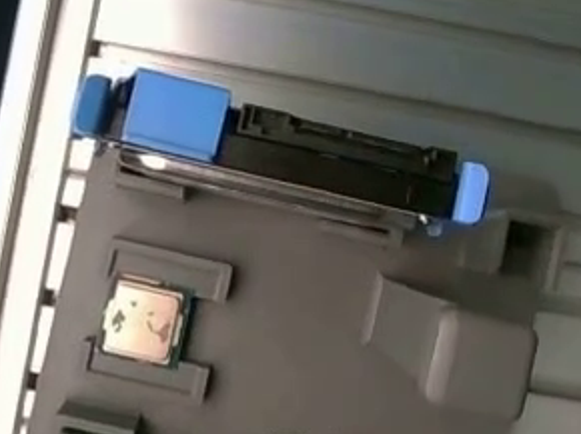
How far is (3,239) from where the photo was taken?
0.364 metres

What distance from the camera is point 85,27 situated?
1.196ft

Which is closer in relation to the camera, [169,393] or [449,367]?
[449,367]

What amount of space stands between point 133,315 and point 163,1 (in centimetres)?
14.7

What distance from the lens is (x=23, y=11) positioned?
363mm

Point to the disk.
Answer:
(287, 161)

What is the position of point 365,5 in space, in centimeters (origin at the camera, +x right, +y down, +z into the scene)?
(3.5, -10.1, 37.5)

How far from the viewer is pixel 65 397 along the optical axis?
14.06 inches

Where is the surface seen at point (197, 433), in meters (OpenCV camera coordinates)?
(-0.043, 0.098, 0.364)

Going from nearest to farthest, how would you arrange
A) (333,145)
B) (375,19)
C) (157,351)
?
1. (333,145)
2. (157,351)
3. (375,19)

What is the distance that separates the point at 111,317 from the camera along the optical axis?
1.142 ft

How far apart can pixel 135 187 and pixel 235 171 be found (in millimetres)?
115

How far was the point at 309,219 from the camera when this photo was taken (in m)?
0.365

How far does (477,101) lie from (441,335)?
175 mm

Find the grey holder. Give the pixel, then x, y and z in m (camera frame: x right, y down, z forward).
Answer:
(267, 331), at (-0.011, 0.052, 0.365)

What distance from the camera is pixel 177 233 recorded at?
14.22 inches

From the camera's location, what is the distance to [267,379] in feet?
1.200

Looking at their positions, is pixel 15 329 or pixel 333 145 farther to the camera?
pixel 15 329

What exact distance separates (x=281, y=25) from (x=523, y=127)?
4.93 inches
